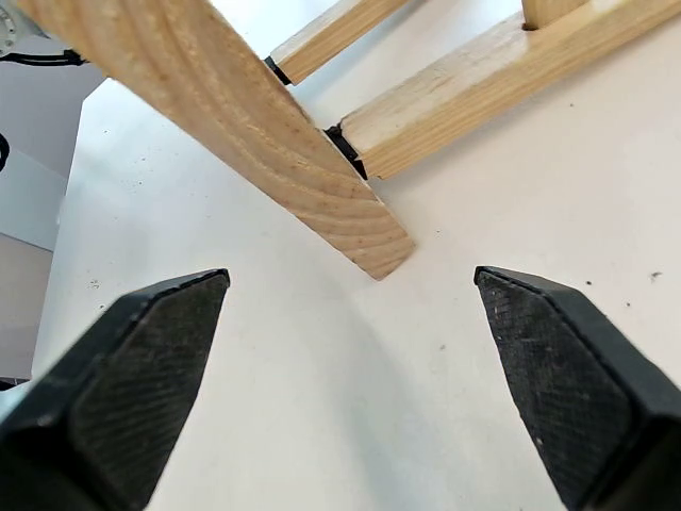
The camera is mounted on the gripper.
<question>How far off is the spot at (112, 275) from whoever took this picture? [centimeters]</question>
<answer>Its depth is about 26.8 cm.</answer>
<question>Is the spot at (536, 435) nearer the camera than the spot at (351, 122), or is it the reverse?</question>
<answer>The spot at (536, 435) is nearer.</answer>
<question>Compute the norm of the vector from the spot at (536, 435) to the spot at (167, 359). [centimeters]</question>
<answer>Approximately 8.2 cm.</answer>
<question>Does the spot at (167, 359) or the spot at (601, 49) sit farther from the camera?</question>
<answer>Farther: the spot at (601, 49)</answer>
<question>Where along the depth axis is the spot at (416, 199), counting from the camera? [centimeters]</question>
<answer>15.9 cm.</answer>
